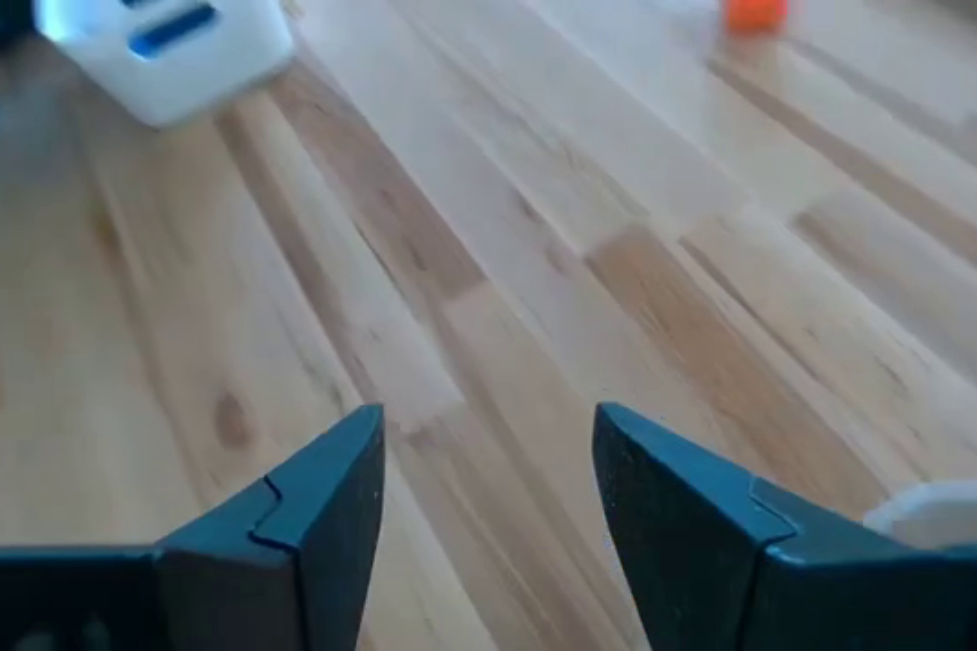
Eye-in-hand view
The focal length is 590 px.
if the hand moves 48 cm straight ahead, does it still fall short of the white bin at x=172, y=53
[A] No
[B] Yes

A

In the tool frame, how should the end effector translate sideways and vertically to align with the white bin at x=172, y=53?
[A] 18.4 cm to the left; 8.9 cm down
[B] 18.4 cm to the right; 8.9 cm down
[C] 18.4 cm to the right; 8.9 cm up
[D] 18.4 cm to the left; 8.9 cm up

D

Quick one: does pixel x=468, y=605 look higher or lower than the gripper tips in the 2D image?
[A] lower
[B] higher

A

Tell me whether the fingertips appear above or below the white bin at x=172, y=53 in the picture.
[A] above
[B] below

B

